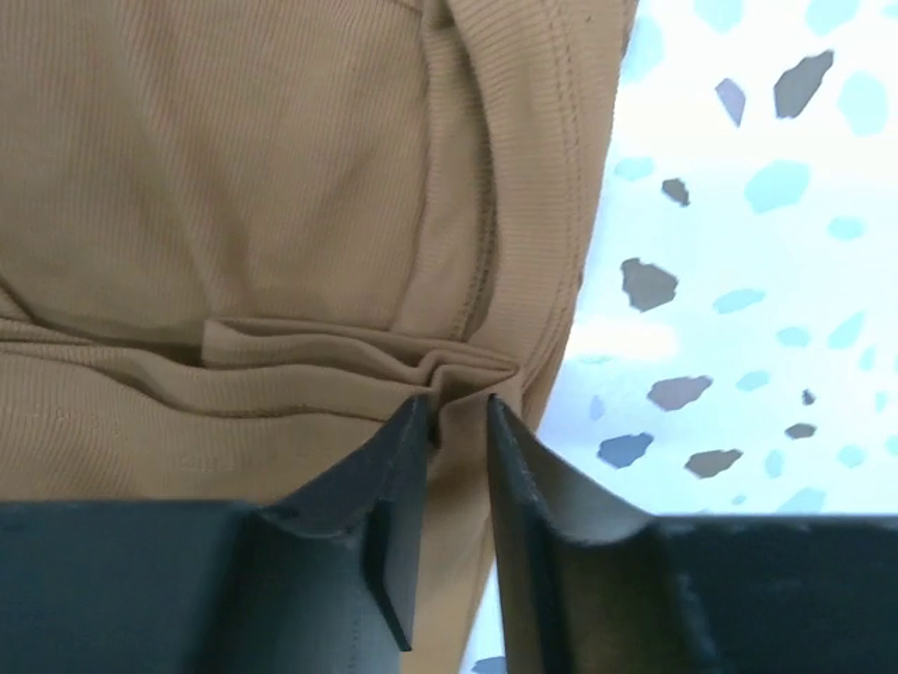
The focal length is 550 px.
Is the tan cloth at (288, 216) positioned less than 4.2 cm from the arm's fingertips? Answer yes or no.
no
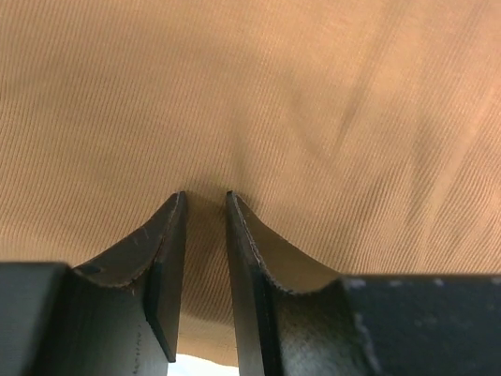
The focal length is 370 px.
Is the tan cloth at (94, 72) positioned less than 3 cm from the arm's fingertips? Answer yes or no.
no
